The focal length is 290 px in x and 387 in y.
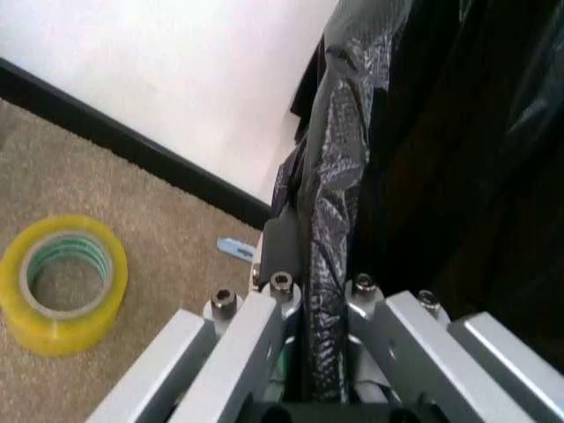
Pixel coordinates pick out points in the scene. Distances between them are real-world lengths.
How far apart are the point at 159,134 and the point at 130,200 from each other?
0.094 metres

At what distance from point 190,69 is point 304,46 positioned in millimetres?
160

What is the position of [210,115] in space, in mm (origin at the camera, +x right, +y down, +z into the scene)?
(-108, -115, 442)

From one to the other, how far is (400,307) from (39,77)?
53.0 cm

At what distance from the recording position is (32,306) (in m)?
0.306

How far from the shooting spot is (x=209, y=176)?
1.678 feet

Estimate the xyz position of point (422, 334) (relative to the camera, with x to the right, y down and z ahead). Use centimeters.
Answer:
(3.5, 2.2, 7.0)

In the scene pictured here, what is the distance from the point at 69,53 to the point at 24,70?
7.7cm

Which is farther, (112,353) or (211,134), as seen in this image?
(211,134)

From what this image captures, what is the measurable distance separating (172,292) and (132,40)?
27.0cm

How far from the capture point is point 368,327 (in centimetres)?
8.7

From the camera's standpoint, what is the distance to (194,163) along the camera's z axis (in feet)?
1.641

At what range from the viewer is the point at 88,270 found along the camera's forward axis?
386mm

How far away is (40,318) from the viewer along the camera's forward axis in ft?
1.006

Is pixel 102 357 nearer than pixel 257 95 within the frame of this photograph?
Yes

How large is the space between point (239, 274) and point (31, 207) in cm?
30.8

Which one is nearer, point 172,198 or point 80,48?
point 80,48

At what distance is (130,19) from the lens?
0.361 m

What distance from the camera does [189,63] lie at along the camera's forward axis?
39.3 cm

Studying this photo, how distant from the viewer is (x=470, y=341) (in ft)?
0.242

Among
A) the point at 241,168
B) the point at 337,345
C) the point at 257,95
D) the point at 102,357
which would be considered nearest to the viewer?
the point at 337,345

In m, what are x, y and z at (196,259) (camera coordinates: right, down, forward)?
(-0.141, 0.058, 0.482)

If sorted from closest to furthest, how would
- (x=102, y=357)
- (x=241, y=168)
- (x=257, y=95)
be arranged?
(x=102, y=357) → (x=257, y=95) → (x=241, y=168)
